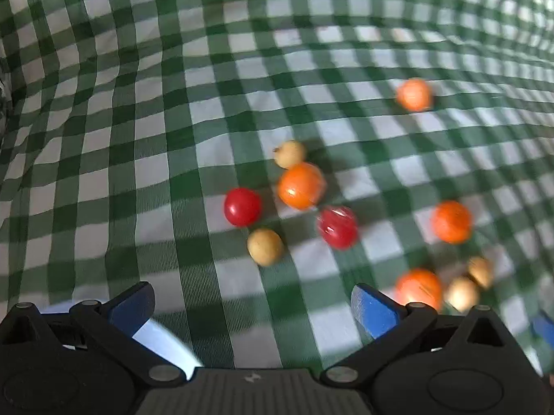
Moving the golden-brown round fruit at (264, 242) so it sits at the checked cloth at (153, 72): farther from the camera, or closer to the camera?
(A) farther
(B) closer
A
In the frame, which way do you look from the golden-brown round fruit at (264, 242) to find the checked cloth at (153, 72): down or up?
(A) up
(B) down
A
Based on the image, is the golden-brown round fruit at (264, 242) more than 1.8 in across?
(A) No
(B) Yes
A
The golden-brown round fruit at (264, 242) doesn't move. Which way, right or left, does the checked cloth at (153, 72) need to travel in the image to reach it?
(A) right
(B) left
A
